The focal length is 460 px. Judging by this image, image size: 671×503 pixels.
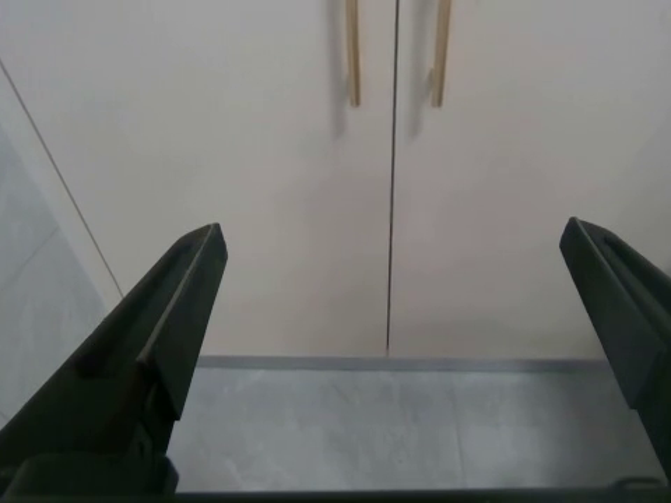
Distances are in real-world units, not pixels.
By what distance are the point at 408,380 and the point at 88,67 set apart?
71.3cm

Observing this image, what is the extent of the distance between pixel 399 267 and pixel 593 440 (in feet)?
1.629

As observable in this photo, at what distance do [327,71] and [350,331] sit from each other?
417 millimetres

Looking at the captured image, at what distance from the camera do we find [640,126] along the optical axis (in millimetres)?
469

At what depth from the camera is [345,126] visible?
1.625ft

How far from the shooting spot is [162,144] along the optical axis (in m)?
0.526

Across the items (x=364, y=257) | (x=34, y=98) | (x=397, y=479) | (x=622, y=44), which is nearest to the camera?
(x=622, y=44)

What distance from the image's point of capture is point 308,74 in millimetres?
460

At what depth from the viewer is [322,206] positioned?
1.865ft

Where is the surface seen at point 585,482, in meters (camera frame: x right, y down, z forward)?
(0.412, 0.382, 0.705)

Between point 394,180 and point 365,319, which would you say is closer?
point 394,180

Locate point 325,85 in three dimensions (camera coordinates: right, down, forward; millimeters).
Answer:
(-10, -171, 467)

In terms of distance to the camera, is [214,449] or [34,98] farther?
[214,449]

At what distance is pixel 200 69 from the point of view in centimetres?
46.5

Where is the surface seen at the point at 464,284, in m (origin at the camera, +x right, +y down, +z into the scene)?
(0.189, 0.048, 0.644)

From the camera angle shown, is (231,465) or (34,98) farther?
(231,465)

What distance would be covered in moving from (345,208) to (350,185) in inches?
1.41

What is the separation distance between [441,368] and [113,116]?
0.692 m

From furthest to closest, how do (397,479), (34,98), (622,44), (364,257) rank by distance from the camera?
(397,479)
(364,257)
(34,98)
(622,44)

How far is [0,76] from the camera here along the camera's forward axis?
0.487m

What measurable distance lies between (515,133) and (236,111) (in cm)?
30.4

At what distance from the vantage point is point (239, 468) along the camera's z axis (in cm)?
77.7

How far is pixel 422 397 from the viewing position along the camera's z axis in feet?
2.774
